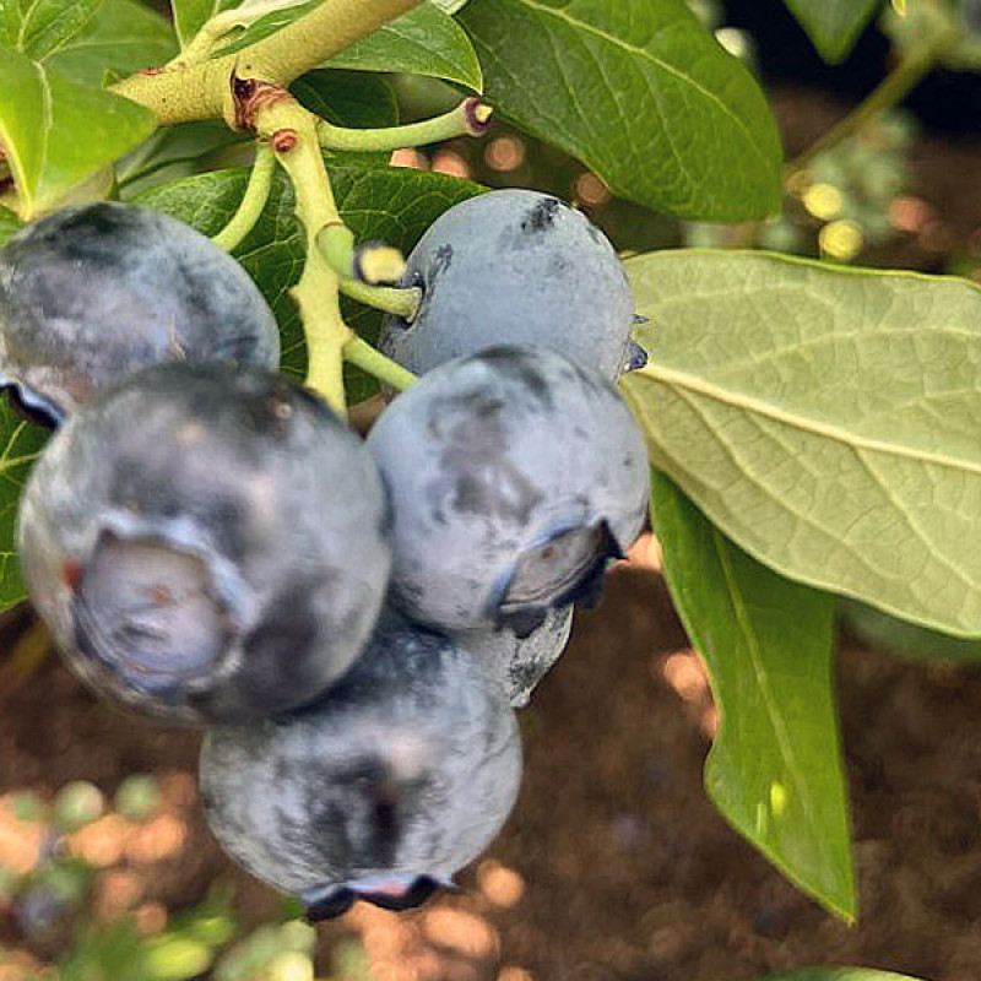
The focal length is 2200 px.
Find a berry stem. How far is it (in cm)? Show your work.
Location: (314, 223)
Opposite edges: (285, 93), (341, 415)
Size in the image = √((341 - 285)² + (415 - 93)²) = 327 px
Actual size ≈ 1.6 cm
Depth = focal length · actual size / size in the image = 2200 · 1.6 / 327 = 10.8 cm
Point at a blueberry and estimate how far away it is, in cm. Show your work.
Location: (206, 541)
Opposite edges: (33, 475), (379, 607)
Size in the image = √((379 - 33)² + (607 - 475)²) = 370 px
Actual size ≈ 1.6 cm
Depth = focal length · actual size / size in the image = 2200 · 1.6 / 370 = 9.5 cm
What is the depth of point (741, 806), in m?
0.152
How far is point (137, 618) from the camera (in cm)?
9.4
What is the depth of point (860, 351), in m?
0.155
